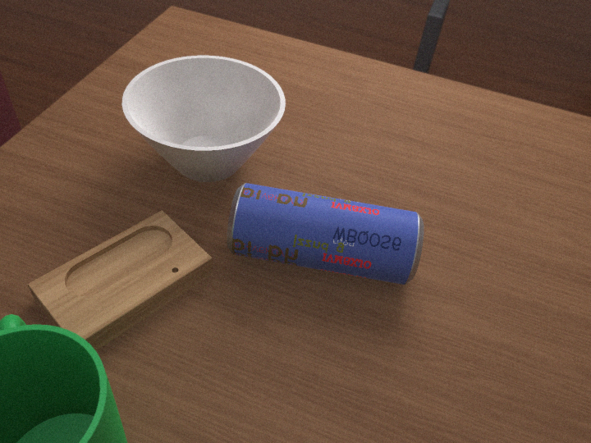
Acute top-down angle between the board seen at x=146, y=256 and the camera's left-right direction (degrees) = 44°
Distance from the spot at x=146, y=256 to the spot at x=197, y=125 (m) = 0.154 m
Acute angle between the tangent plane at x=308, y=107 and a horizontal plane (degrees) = 0°
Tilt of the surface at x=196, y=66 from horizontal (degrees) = 66°
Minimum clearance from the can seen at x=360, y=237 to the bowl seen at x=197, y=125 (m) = 0.025 m
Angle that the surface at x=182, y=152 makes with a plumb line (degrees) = 24°
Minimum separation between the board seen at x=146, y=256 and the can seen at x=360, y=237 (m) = 0.014 m
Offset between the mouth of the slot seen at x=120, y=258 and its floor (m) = 0.005 m
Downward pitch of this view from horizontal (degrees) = 47°
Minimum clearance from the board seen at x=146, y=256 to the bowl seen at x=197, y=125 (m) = 0.039 m
